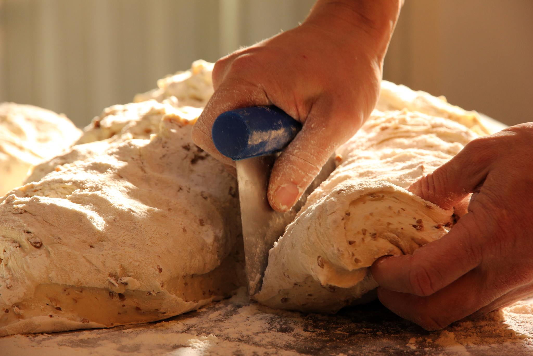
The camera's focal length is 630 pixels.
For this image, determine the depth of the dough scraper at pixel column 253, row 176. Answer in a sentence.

From where the picture was taken, the dough scraper at pixel column 253, row 176 is about 43.7 cm away.

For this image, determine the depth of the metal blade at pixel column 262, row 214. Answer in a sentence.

From where the picture was taken, the metal blade at pixel column 262, row 214 is about 44.4 cm away.

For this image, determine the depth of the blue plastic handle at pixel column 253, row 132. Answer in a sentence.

From where the picture was taken, the blue plastic handle at pixel column 253, row 132 is about 40.8 cm away.

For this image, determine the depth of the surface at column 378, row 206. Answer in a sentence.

From where the picture was taken, the surface at column 378, row 206 is about 38.9 cm away.

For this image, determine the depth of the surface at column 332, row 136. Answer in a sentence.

From where the picture was taken, the surface at column 332, row 136 is about 44.7 cm away.

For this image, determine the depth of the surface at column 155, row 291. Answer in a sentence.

From where the picture was taken, the surface at column 155, row 291 is about 41.1 cm away.

